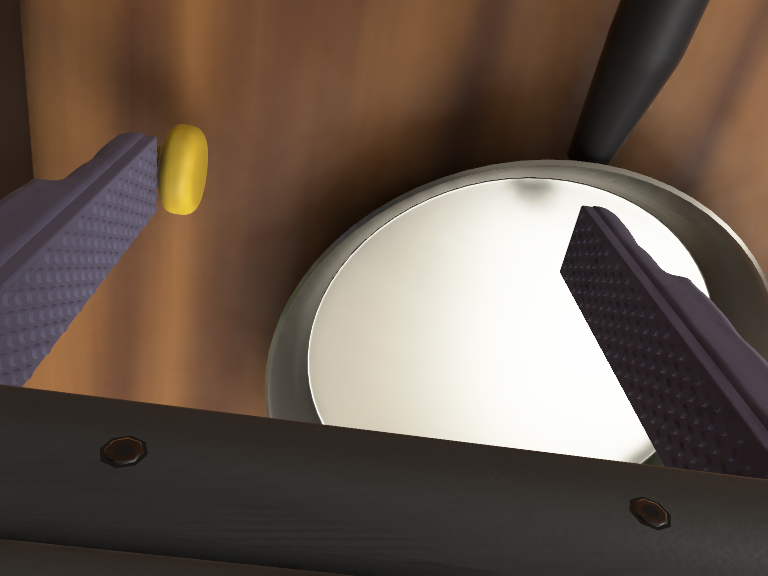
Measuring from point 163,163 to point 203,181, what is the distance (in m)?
0.02

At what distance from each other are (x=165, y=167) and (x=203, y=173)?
20mm

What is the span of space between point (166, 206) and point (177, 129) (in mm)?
23

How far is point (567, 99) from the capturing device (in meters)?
0.23

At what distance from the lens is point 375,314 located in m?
0.26

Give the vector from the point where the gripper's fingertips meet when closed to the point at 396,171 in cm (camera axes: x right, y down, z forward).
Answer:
(0.9, -1.6, 3.0)

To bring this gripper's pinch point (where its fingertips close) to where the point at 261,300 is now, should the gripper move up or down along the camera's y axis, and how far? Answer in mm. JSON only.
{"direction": "down", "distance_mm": 30}

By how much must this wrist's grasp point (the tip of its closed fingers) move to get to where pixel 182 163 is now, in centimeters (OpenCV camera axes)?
(-5.5, -1.2, -0.9)

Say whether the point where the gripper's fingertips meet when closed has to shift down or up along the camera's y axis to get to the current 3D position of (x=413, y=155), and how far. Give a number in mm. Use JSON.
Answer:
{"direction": "up", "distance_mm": 21}

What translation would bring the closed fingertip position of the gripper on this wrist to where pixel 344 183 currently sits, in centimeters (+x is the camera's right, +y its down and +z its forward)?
(-1.0, -1.2, 3.2)

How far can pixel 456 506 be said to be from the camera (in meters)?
0.07

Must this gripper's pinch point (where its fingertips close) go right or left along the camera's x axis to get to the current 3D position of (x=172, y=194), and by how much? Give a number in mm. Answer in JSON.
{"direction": "left", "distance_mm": 59}

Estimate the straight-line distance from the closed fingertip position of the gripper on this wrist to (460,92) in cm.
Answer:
5.3

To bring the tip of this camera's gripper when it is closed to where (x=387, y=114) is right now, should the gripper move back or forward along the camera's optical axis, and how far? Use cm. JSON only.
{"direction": "forward", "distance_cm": 2.0}

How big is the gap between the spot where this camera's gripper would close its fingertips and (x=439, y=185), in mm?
23

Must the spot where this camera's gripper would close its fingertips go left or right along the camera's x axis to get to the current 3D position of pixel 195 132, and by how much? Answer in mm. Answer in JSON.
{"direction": "left", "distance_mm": 53}

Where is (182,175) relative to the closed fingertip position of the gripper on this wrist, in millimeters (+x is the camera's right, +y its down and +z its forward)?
(-55, -8, -9)

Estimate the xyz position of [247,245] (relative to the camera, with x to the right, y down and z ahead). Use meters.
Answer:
(-0.051, -0.016, 0.250)

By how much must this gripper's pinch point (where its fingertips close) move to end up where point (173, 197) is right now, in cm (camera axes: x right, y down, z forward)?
(-5.9, -0.2, -0.6)

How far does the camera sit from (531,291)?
254 mm
